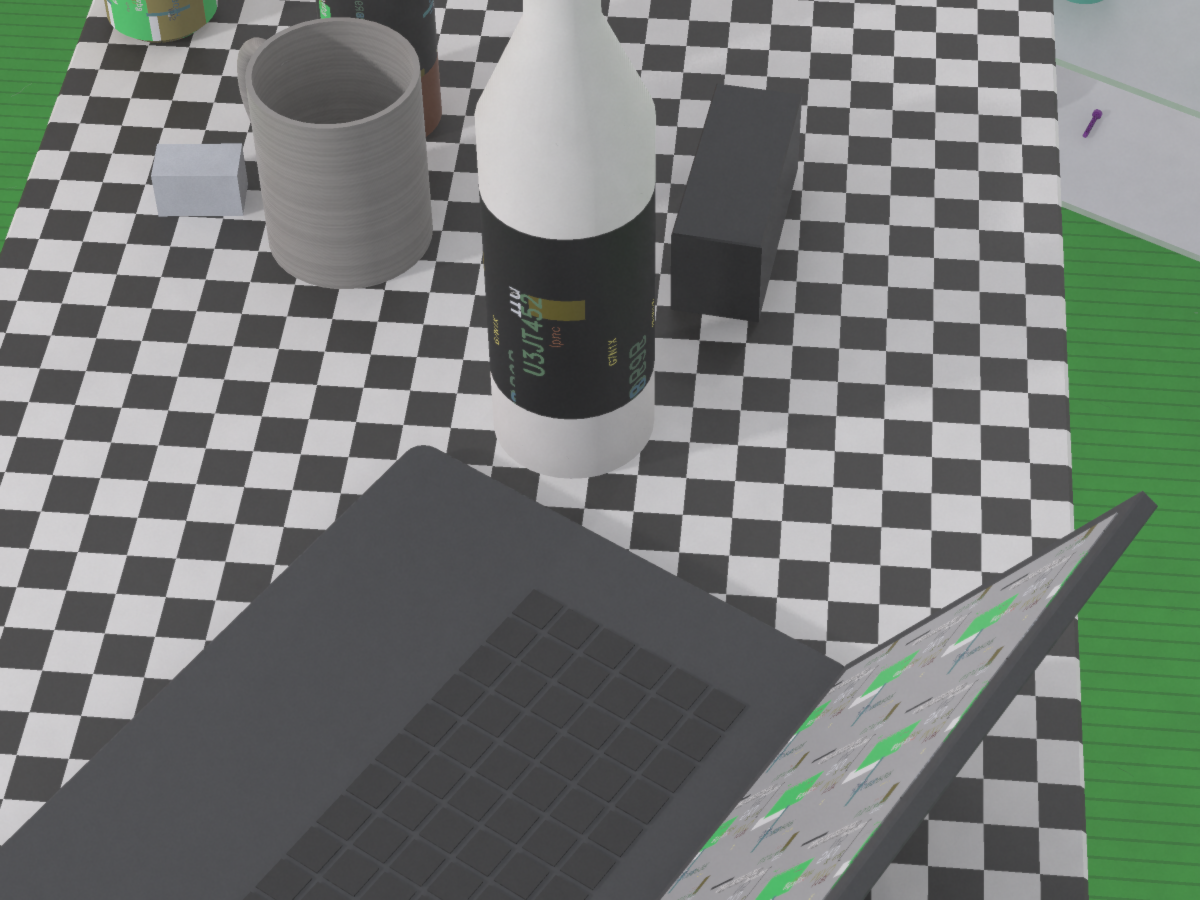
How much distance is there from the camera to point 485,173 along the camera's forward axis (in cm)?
108.2

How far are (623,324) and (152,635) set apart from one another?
0.813 ft

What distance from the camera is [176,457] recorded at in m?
1.205

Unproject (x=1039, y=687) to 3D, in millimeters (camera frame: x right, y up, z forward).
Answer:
(189, -102, 1108)

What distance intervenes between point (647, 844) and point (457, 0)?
57.7 centimetres

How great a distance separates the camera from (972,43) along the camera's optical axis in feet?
4.608

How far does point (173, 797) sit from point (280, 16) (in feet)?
1.742

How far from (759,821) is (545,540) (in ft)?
0.699

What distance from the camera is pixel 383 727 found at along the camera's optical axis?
3.552ft

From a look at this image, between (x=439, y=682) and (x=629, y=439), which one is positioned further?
(x=629, y=439)

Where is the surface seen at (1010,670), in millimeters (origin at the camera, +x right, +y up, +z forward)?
(138, -74, 869)

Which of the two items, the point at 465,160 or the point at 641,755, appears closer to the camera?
the point at 641,755

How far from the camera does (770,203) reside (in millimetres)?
1243

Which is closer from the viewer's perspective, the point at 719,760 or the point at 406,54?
the point at 719,760

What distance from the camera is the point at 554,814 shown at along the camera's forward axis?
1051 mm

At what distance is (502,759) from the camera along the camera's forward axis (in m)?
1.070

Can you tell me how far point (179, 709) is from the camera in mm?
1090
